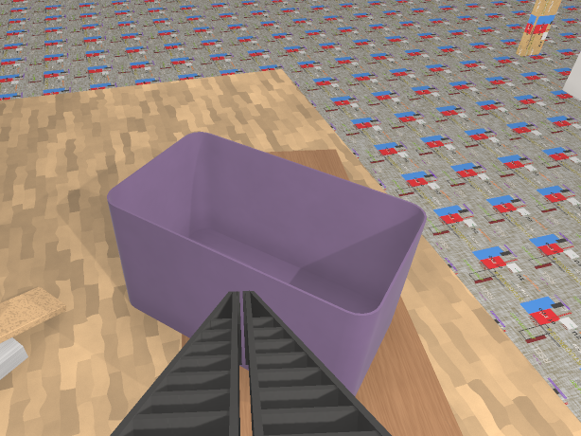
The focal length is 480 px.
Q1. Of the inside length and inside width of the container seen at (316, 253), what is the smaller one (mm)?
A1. 152

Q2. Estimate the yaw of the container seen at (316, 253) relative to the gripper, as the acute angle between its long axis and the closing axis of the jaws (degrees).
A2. 34

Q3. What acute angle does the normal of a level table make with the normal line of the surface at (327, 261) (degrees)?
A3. 90

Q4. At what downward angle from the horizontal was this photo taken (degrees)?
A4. 40

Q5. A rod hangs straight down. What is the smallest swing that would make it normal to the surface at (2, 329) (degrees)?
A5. 18

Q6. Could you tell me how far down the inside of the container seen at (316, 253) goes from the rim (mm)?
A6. 145

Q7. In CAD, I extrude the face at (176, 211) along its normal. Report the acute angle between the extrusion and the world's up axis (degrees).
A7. 90

